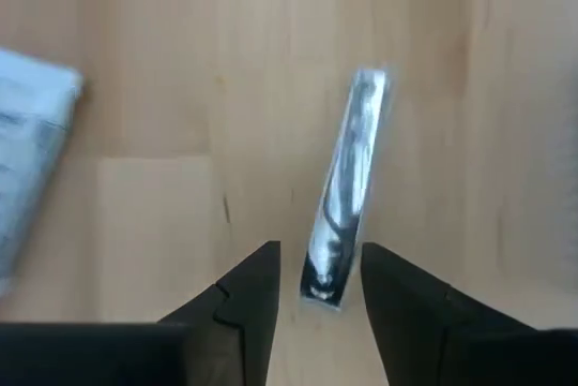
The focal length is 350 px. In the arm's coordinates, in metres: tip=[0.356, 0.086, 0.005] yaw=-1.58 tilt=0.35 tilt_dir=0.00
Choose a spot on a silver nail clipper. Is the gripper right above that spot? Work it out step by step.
Silver nail clipper: pixel (334, 241)
Going straight down, the gripper lands at: (327, 252)
Error right in the image ≈ 0.003 m
Error up in the image ≈ 0.003 m
Image right, in the arm's axes = (cos(yaw), sin(yaw)) = (cos(-1.58), sin(-1.58)) = (-0.009, -1.000)
Image up, in the arm's axes = (-sin(yaw), cos(yaw)) = (1.000, -0.009)
Move = error right × image right + error up × image up = 0.003 × (-0.009, -1.000) + 0.003 × (1.000, -0.009) = (0.003, -0.003) m
Target = tip + move = (0.356, 0.086) + (0.003, -0.003) = (0.359, 0.083) m
Distance to move = √(0.003² + (-0.003)²) = 0.004 m
Lined up (within 0.02 m)? 0.004 < 0.02, so yes
